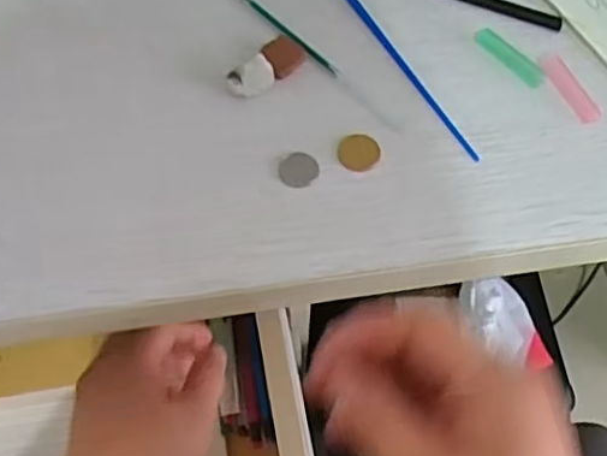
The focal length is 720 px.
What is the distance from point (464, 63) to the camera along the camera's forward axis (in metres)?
0.366

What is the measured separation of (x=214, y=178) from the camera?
1.083 ft

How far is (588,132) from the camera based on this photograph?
0.350 m

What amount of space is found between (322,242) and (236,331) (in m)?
0.230

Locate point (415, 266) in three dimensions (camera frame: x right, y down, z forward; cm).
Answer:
(4.9, 1.7, 31.6)

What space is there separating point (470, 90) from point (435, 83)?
18 millimetres

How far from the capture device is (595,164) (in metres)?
0.341

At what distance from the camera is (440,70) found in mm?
363

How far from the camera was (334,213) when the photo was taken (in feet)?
1.065

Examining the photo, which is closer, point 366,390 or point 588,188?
point 366,390

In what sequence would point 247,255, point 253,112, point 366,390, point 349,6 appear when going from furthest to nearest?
point 349,6, point 253,112, point 247,255, point 366,390

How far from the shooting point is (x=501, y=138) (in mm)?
346

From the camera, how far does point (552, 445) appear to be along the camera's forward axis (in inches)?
9.52

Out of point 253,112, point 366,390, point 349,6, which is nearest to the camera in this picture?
point 366,390

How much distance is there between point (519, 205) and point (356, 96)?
9.5 centimetres

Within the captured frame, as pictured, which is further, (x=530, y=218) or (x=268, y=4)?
(x=268, y=4)

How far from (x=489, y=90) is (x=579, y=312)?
881 mm

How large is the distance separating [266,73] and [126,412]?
178mm

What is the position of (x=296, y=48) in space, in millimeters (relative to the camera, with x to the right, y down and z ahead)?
(-3, -89, 361)

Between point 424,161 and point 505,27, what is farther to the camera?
point 505,27

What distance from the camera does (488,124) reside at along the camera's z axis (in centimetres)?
35.0

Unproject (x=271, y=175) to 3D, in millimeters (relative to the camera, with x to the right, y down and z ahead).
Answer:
(-15, -24, 332)

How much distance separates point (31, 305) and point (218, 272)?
7.8cm
